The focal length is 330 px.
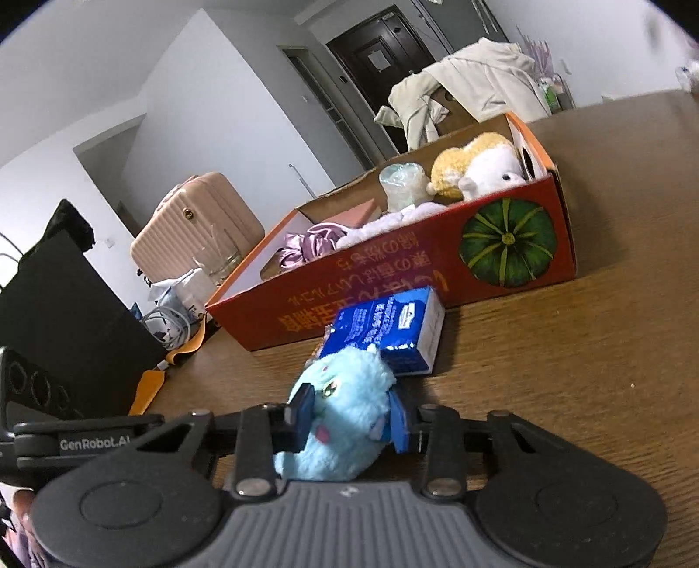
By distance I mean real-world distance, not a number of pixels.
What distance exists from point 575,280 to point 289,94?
3190 millimetres

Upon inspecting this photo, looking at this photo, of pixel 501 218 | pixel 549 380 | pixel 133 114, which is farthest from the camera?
pixel 133 114

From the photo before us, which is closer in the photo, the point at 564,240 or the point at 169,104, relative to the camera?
the point at 564,240

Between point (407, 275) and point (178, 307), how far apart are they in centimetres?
54.6

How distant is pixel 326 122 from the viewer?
2949 mm

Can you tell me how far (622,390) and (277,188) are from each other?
316.0cm

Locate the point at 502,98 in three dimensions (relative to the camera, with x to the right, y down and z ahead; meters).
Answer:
(0.470, -0.673, 0.760)

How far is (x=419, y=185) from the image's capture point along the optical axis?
1.092ft

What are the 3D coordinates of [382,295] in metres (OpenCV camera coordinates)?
(0.022, -0.014, 0.226)

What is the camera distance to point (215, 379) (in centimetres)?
35.2

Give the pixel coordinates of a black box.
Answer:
(66, 323)

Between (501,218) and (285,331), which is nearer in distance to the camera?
(501,218)

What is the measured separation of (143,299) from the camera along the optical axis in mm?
2368

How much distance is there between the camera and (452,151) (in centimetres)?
31.3

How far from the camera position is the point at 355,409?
0.13 m

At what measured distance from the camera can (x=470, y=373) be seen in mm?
167

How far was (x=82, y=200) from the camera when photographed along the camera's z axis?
1.98 m

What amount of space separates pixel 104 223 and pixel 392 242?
120.14 inches
